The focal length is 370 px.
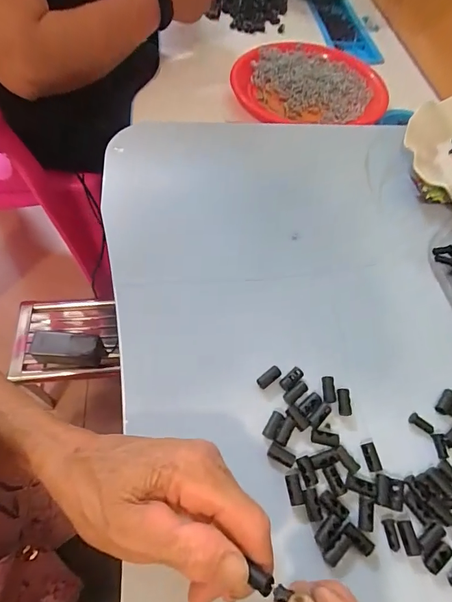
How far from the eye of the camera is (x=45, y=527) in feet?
1.042

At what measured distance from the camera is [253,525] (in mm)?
180

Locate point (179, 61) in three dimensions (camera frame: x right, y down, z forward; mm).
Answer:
(-78, -402, 624)

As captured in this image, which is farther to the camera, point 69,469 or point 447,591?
point 447,591

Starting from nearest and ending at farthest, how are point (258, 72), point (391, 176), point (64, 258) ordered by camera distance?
1. point (391, 176)
2. point (258, 72)
3. point (64, 258)

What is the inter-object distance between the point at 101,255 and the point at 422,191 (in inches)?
25.31

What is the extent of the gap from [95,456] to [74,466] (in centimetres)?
1.2

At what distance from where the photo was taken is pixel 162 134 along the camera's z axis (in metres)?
0.392

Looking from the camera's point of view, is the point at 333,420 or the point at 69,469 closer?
the point at 69,469

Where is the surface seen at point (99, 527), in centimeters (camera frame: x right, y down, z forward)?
(-5.9, 10.5, 17.2)

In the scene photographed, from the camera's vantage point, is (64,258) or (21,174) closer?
(21,174)

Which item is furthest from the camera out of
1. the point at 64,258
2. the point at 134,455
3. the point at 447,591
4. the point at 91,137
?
the point at 64,258

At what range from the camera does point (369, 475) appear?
244 mm

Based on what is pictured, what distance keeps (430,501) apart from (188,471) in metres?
0.164

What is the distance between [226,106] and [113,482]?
55.9cm

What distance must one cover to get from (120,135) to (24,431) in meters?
0.301

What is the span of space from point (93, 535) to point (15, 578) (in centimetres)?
19.7

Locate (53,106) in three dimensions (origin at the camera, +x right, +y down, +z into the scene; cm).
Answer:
(-28.4, -32.1, 61.4)

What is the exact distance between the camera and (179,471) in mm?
183

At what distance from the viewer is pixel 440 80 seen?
66.3cm

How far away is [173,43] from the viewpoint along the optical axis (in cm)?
59.4

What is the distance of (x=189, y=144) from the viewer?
0.379m

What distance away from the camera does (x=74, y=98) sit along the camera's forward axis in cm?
58.6
